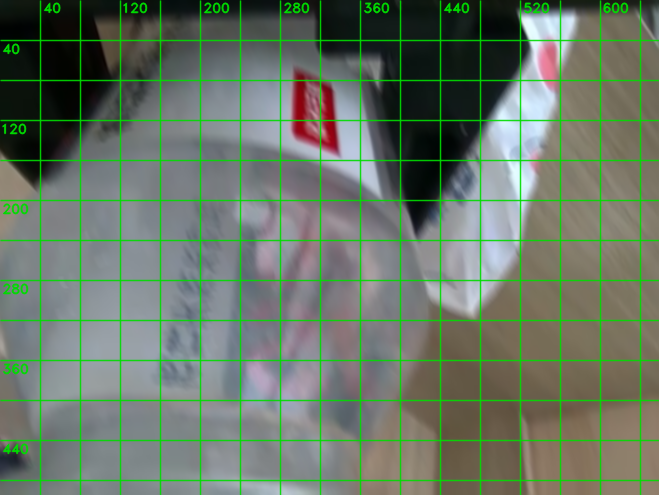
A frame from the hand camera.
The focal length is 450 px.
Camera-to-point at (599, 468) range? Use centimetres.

I'd say 55.0 cm.

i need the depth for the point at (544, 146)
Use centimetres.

It's 36.8 cm away.

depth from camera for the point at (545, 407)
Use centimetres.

61.6 cm or so.

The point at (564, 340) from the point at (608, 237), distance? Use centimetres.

Straight line: 15.4 cm.

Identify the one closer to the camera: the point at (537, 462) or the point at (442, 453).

The point at (537, 462) is nearer.

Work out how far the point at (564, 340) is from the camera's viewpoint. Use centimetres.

The depth is 51.5 cm.

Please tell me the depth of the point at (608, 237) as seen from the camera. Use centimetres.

41.2 cm or so.

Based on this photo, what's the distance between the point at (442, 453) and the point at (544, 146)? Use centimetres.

51.4 cm or so.

